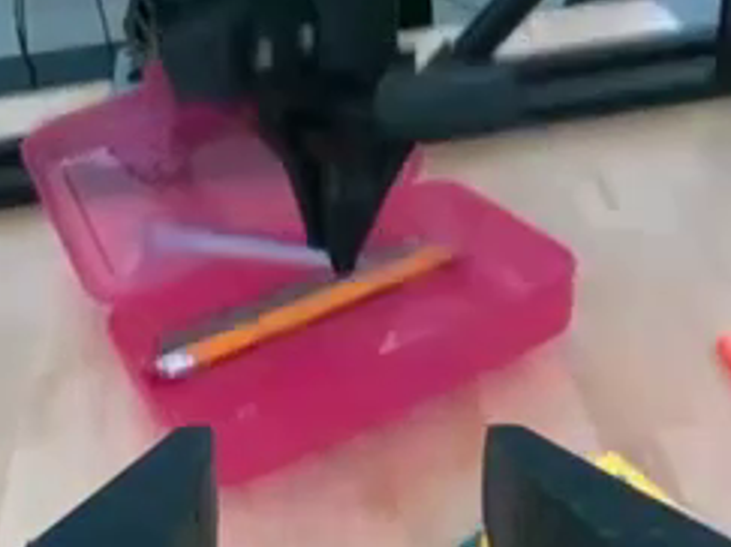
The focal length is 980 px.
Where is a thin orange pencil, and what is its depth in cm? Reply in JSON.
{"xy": [275, 323], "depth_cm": 52.5}
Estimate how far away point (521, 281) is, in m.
0.494
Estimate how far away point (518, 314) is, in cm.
45.3
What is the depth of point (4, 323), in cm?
58.2
